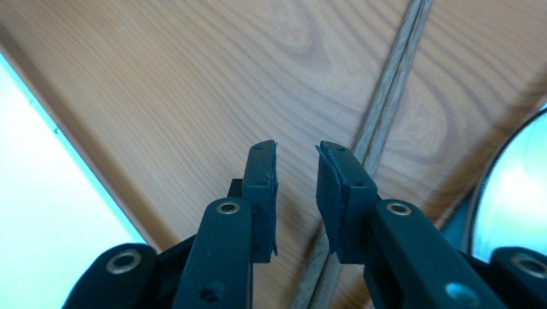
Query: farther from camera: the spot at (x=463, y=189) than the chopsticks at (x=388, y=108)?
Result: no
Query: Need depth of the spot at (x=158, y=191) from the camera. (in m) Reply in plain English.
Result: The camera is separated from the spot at (x=158, y=191) by 0.13 m.
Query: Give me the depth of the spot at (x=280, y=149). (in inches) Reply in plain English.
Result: The camera is separated from the spot at (x=280, y=149) by 5 in.
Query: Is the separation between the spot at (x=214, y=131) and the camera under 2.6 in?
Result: no
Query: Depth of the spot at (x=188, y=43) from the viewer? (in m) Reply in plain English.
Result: From the lens, the spot at (x=188, y=43) is about 0.16 m away.
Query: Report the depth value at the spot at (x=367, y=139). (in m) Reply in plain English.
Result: The distance from the camera to the spot at (x=367, y=139) is 0.14 m.
